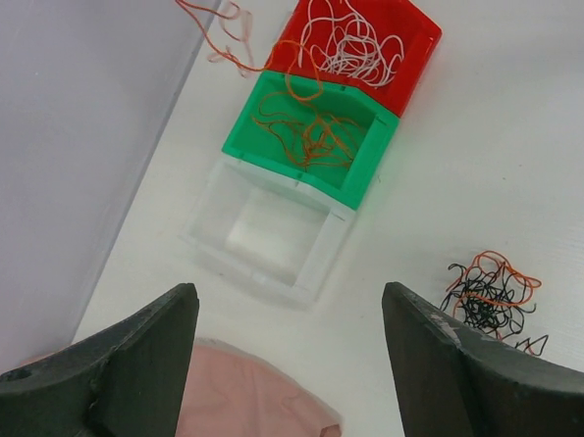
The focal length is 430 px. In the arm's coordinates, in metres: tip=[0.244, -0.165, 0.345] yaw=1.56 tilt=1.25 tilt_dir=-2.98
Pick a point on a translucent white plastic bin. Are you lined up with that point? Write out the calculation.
Translucent white plastic bin: pixel (268, 225)
Going straight down, the gripper lands at: (444, 345)
Gap right in the picture ≈ -0.207 m
Gap up in the picture ≈ 0.163 m
Picture right, in the arm's axes = (cos(yaw), sin(yaw)) = (cos(1.56), sin(1.56)) = (0.011, 1.000)
Picture up, in the arm's axes = (-sin(yaw), cos(yaw)) = (-1.000, 0.011)
Move = gap right × picture right + gap up × picture up = -0.207 × (0.011, 1.000) + 0.163 × (-1.000, 0.011) = (-0.165, -0.205) m
Goal = tip + move = (0.244, -0.165) + (-0.165, -0.205) = (0.079, -0.370) m
Length of the move = √((-0.165)² + (-0.205)²) = 0.263 m
Lined up (within 0.02 m)? 0.263 ≥ 0.02, so no
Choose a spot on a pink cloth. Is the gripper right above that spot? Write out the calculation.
Pink cloth: pixel (254, 423)
Going straight down, the gripper lands at: (444, 345)
Gap right in the picture ≈ -0.213 m
Gap up in the picture ≈ -0.080 m
Picture right, in the arm's axes = (cos(yaw), sin(yaw)) = (cos(1.56), sin(1.56)) = (0.011, 1.000)
Picture up, in the arm's axes = (-sin(yaw), cos(yaw)) = (-1.000, 0.011)
Move = gap right × picture right + gap up × picture up = -0.213 × (0.011, 1.000) + (-0.080) × (-1.000, 0.011) = (0.078, -0.214) m
Goal = tip + move = (0.244, -0.165) + (0.078, -0.214) = (0.322, -0.379) m
Length of the move = √(0.078² + (-0.214)²) = 0.228 m
Lined up (within 0.02 m)? 0.228 ≥ 0.02, so no
